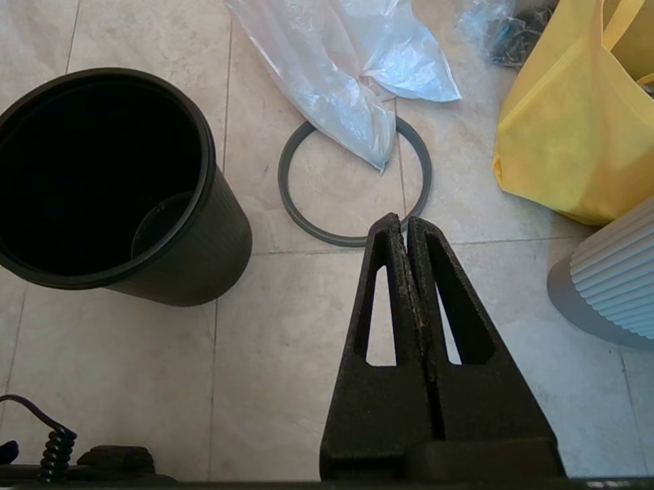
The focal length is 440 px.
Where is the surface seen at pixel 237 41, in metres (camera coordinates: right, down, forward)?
(-0.168, -0.387, 0.852)

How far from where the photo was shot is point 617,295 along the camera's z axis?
49.1 cm

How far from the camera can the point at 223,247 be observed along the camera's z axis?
58.8cm

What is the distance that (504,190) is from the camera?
71.5 centimetres

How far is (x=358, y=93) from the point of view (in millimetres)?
675

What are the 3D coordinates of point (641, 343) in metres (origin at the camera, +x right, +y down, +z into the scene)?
(0.462, 0.145, 0.598)

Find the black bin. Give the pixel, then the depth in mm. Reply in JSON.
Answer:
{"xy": [97, 177], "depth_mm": 636}

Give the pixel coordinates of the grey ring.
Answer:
[355, 180]

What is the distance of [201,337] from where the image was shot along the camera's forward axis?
68.6cm

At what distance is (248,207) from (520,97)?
1.508ft

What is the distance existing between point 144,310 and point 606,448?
0.714 meters

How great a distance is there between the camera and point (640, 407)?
59.6 centimetres

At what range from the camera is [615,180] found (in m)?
0.500

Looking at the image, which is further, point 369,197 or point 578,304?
point 369,197

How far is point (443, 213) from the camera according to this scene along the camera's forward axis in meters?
0.712

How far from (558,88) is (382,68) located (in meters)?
0.288

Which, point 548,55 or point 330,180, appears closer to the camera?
point 548,55

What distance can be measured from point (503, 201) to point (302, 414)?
1.524ft
